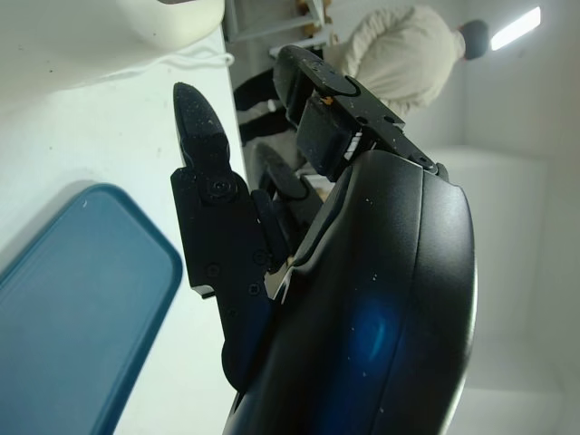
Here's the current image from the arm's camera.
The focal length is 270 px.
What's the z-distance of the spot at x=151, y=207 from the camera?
Looks like 0.325 metres.
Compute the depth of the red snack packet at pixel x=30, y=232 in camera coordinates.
This image doesn't seem to have a red snack packet in it.
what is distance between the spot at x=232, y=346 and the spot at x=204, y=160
That's roughly 0.053 metres.
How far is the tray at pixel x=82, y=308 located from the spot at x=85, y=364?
Approximately 0.051 metres.
